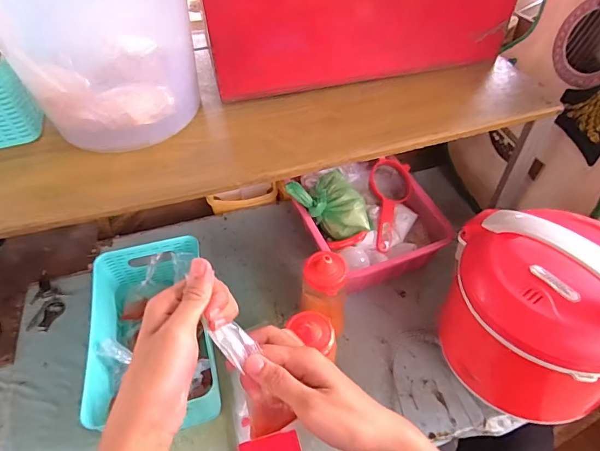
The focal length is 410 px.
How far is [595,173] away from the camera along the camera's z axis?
60.8 centimetres

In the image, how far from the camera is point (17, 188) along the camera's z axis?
508mm

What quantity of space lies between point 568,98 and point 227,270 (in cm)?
62.0

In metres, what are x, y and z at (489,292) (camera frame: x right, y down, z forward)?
(0.225, 0.079, 0.489)

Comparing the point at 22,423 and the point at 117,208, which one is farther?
the point at 22,423

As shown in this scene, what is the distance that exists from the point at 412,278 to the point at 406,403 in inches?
8.74

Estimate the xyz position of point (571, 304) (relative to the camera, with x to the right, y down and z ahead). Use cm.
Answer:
(30.1, 8.7, 45.6)

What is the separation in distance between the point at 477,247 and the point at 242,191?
1.706 ft

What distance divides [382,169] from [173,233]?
421 millimetres

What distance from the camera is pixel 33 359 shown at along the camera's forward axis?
670mm

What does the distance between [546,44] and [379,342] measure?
0.535 metres

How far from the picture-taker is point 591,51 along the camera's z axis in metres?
0.586

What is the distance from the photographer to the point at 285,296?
72.2 cm

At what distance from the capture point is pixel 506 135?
0.729m

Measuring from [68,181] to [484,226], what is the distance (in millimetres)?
536

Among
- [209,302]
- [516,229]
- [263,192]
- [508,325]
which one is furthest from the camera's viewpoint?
[263,192]

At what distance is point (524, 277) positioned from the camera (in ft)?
1.576

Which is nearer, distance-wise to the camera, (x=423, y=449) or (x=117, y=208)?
(x=423, y=449)

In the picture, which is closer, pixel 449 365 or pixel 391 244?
pixel 449 365

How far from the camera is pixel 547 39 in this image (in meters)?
0.642

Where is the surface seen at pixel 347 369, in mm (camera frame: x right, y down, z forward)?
(72, 217, 624)

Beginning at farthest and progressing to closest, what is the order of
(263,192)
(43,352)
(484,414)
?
(263,192)
(43,352)
(484,414)

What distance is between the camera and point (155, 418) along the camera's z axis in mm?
280
